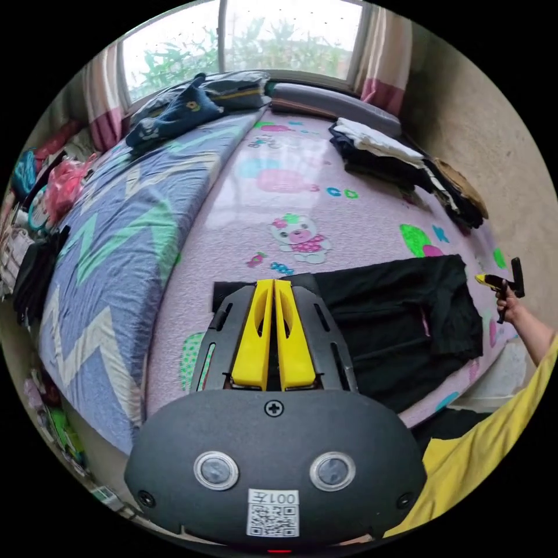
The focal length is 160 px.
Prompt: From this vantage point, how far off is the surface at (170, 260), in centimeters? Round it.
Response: 27 cm or so.

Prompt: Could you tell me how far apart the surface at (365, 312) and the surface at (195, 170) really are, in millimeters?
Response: Roughly 540 mm.

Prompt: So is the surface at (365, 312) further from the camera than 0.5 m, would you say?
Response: no

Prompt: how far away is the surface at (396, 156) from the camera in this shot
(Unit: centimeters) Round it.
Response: Looks like 39 cm.

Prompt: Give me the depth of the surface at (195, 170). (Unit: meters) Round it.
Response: I'd say 0.35 m.

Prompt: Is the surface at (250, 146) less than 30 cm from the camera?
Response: no

